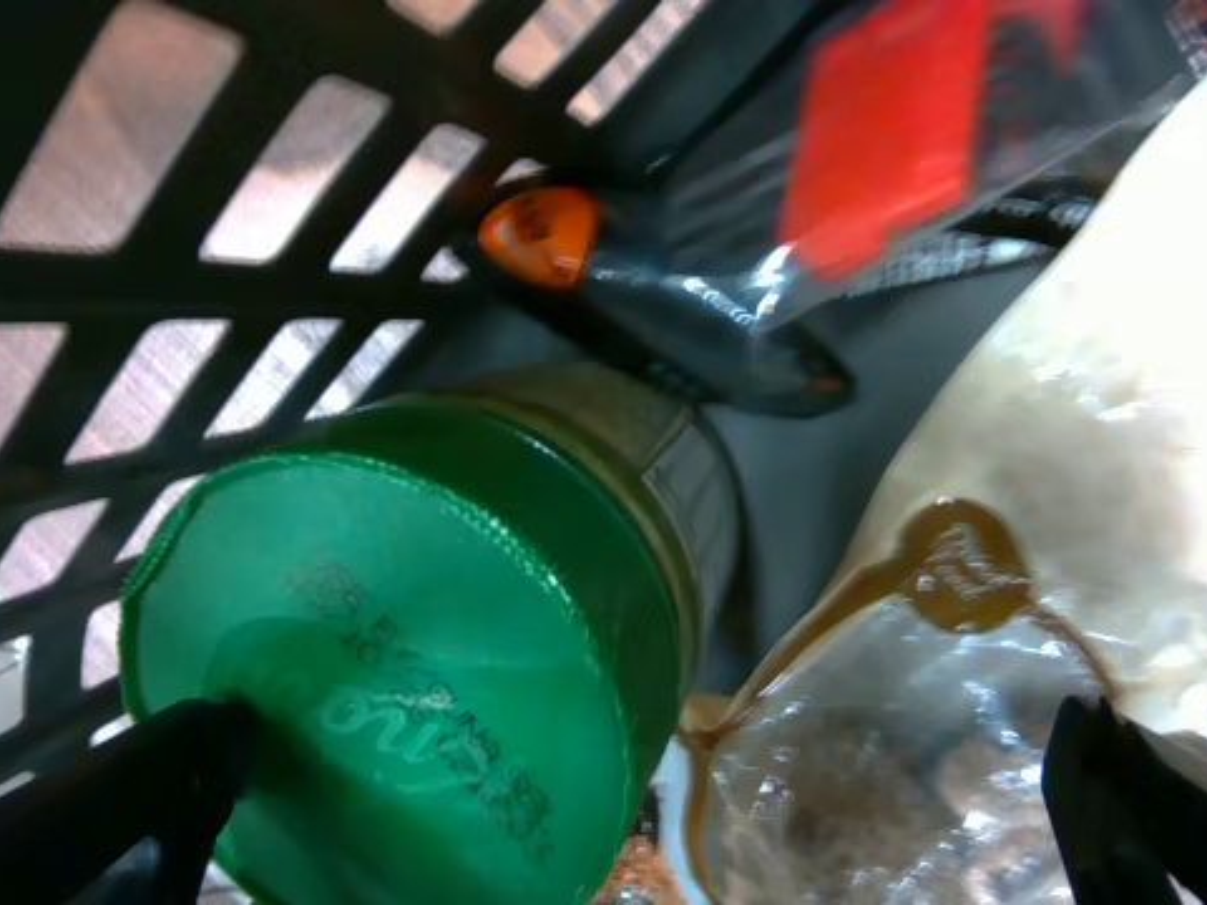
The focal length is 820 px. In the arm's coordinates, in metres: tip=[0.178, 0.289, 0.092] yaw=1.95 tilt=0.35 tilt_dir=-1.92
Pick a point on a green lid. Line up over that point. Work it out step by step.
Green lid: pixel (396, 581)
Going straight down, the gripper lands at: (632, 743)
Gap right in the image ≈ -0.022 m
Gap up in the image ≈ 0.022 m
Image right, in the arm's axes = (cos(yaw), sin(yaw)) = (cos(1.95), sin(1.95)) = (-0.370, 0.929)
Image up, in the arm's axes = (-sin(yaw), cos(yaw)) = (-0.929, -0.370)
Move = gap right * image right + gap up * image up = -0.022 * (-0.370, 0.929) + 0.022 * (-0.929, -0.370) = (-0.012, -0.029) m
New position = tip + move = (0.178, 0.289) + (-0.012, -0.029) = (0.166, 0.260) m
Length of the move = sqrt((-0.012)^2 + (-0.029)^2) = 0.031 m
Lined up before moving (within 0.02 m)? 0.031 >= 0.02, so no
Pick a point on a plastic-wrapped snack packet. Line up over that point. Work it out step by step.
Plastic-wrapped snack packet: pixel (1150, 536)
Going straight down, the gripper lands at: (632, 743)
Gap right in the image ≈ 0.067 m
Gap up in the image ≈ 0.015 m
Image right, in the arm's axes = (cos(yaw), sin(yaw)) = (cos(1.95), sin(1.95)) = (-0.370, 0.929)
Image up, in the arm's axes = (-sin(yaw), cos(yaw)) = (-0.929, -0.370)
Move = gap right * image right + gap up * image up = 0.067 * (-0.370, 0.929) + 0.015 * (-0.929, -0.370) = (-0.039, 0.057) m
New position = tip + move = (0.178, 0.289) + (-0.039, 0.057) = (0.139, 0.346) m
Length of the move = sqrt((-0.039)^2 + 0.057^2) = 0.069 m
Lined up before moving (within 0.02 m)? 0.069 >= 0.02, so no
